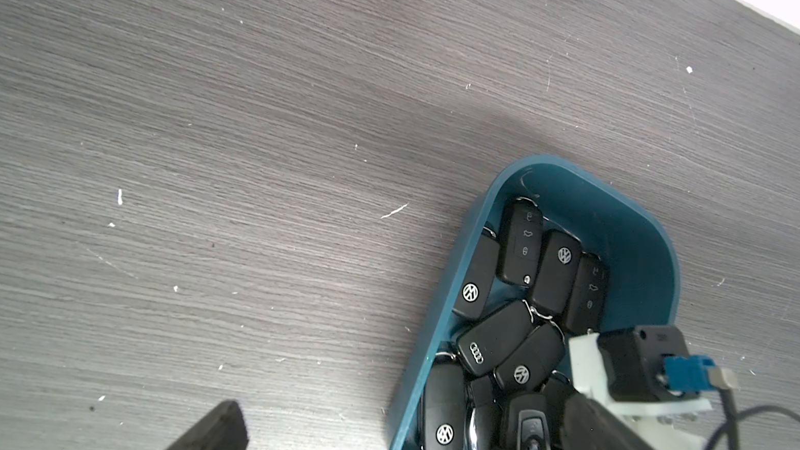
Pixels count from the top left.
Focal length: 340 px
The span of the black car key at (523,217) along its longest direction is 6cm.
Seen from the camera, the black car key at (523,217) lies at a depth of 28cm.
